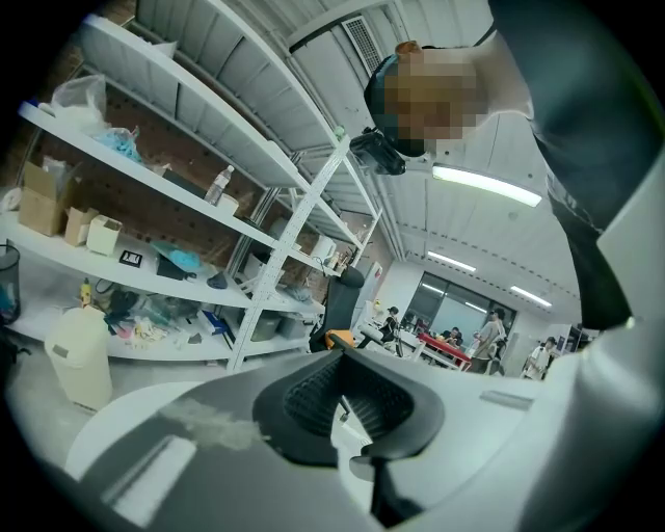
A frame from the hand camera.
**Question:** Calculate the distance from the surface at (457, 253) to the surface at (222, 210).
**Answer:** 12.6 feet

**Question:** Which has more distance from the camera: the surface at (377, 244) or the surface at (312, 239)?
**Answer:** The surface at (377, 244)

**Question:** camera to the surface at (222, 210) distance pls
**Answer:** 2.1 feet

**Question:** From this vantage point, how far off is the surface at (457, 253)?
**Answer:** 9.4 feet

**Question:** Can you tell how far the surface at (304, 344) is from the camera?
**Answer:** 5.2 feet

